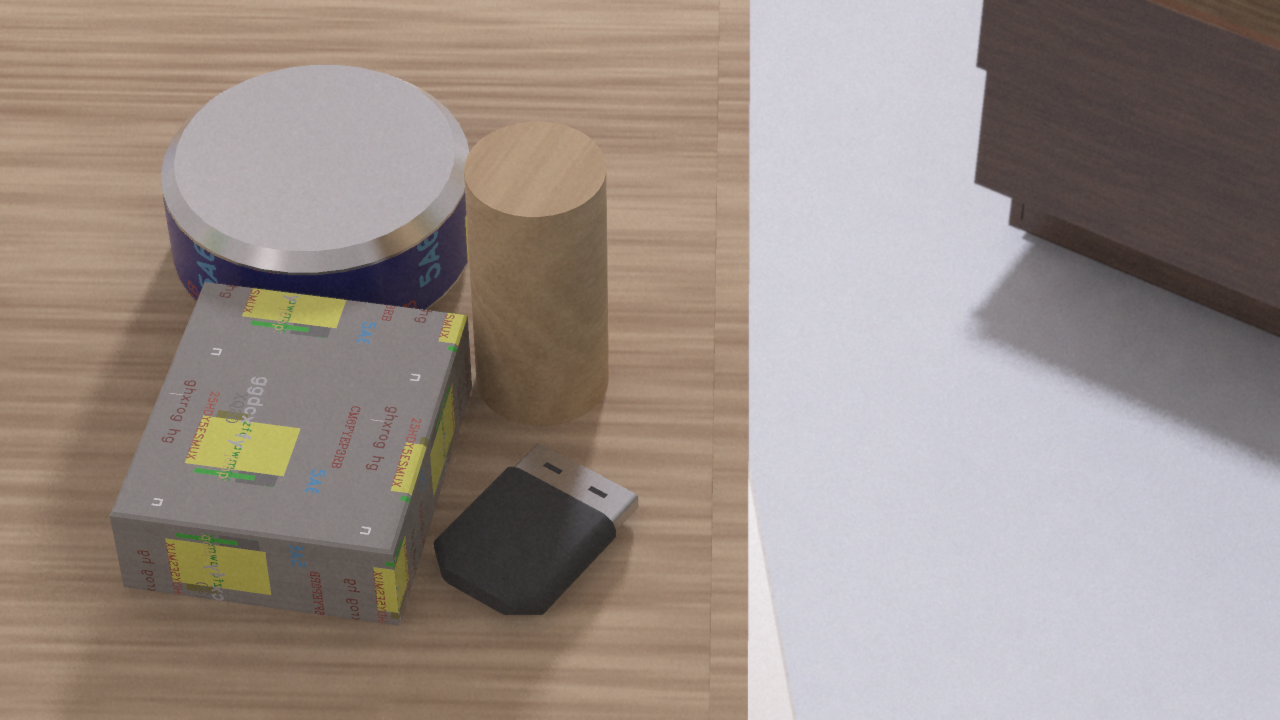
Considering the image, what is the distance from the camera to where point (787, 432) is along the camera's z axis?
265.3cm

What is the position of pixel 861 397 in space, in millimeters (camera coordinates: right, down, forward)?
(204, 35, 2684)

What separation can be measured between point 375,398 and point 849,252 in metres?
2.097

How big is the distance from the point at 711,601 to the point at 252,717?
11.8cm

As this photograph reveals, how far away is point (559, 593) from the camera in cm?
72.9

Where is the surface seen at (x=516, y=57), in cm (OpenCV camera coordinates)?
(-3.7, -9.2, 88.2)

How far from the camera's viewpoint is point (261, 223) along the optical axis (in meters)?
0.779

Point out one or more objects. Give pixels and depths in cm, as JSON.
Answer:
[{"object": "can", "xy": [320, 189], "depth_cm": 78.9}, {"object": "cylinder", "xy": [538, 271], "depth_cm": 73.5}]

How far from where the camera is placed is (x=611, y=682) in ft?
2.346

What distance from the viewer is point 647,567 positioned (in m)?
0.741

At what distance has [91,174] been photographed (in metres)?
0.845

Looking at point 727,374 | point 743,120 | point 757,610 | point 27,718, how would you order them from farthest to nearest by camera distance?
point 757,610 > point 743,120 > point 727,374 > point 27,718

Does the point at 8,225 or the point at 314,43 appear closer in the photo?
the point at 8,225

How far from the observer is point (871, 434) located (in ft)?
8.698

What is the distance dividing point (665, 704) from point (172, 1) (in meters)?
0.312

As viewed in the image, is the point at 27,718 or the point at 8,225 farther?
the point at 8,225

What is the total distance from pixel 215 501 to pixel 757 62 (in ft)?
7.668

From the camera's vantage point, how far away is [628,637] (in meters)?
0.725
